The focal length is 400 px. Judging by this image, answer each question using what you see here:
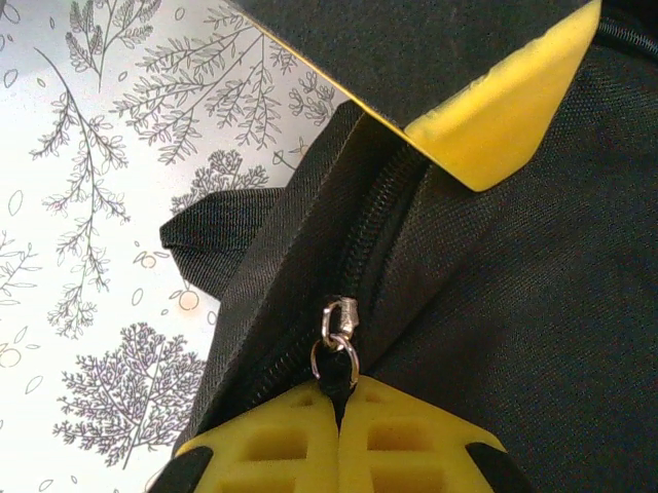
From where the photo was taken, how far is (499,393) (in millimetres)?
138

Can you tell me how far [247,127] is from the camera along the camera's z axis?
214mm

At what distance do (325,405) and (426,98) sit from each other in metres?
0.058

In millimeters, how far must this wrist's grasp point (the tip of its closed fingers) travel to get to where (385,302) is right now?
25

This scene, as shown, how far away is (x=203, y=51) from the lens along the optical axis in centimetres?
21.0

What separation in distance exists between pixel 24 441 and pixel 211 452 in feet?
0.491

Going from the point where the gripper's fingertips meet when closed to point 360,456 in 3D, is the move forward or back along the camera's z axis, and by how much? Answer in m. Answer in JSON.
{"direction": "back", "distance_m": 0.033}

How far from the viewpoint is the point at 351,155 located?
8.7 centimetres

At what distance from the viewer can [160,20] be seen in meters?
0.204

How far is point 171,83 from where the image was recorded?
0.660ft

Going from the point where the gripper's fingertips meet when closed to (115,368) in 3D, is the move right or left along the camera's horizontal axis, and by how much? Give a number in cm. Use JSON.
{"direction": "left", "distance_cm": 9.6}

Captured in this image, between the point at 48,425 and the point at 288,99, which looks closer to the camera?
the point at 48,425

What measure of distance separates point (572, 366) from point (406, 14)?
137 mm

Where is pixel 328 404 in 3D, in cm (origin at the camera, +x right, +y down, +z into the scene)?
(-0.1, 3.1, 7.7)

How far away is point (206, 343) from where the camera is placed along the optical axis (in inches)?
7.51

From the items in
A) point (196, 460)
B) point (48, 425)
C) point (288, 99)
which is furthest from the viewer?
point (288, 99)

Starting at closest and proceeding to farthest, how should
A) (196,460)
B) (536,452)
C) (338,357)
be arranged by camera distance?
(196,460) < (338,357) < (536,452)

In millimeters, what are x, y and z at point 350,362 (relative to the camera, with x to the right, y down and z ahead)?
(4, 24, 83)

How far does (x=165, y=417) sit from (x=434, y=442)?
0.154 metres

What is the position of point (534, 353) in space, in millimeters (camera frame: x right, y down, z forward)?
(71, 38, 139)

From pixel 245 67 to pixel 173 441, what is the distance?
0.628 ft

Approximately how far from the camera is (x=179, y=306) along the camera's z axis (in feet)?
0.618

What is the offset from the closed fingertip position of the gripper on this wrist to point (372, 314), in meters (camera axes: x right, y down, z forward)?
(0.008, -0.019, 0.001)

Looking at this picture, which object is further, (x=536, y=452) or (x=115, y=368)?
(x=115, y=368)

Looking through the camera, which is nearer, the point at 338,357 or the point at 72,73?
the point at 338,357

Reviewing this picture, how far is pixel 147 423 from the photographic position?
17.6 cm

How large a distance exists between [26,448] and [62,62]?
16.8 cm
